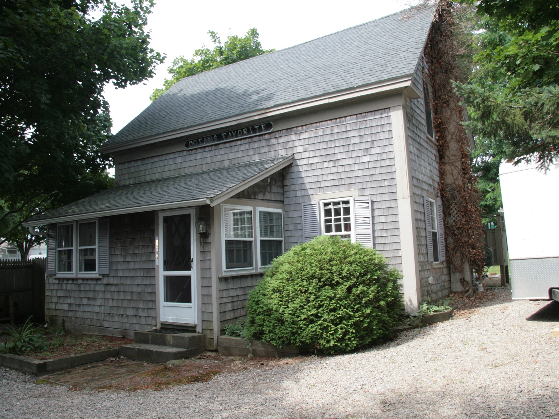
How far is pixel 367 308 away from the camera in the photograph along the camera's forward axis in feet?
20.9

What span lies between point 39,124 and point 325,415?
1022 centimetres

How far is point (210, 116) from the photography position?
1107 cm

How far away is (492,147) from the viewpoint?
2290cm

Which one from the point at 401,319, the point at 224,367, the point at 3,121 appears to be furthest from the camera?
the point at 3,121

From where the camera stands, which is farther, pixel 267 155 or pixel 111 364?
pixel 267 155

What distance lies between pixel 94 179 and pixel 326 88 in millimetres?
8518

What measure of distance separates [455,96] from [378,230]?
17.3 feet

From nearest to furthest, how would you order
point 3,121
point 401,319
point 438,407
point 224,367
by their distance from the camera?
1. point 438,407
2. point 224,367
3. point 401,319
4. point 3,121

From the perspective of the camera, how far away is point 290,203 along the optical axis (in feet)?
31.2

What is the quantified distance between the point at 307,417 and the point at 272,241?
522 cm

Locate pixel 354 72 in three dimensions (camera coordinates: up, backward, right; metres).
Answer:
(3.06, -9.62, 1.66)

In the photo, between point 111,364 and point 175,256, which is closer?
point 111,364

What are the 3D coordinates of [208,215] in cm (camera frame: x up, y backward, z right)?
(-10, -779, -129)

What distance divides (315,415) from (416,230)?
5.28 m

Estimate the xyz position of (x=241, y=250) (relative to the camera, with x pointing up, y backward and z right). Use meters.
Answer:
(-0.79, -8.29, -0.73)

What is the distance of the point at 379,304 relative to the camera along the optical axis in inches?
257

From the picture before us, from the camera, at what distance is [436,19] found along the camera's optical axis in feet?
36.2

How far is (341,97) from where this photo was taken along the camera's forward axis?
889cm

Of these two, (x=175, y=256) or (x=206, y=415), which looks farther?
(x=175, y=256)

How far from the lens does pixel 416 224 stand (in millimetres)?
8674

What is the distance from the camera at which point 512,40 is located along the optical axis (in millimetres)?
8490

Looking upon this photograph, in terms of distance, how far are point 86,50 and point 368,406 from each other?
10.7 m
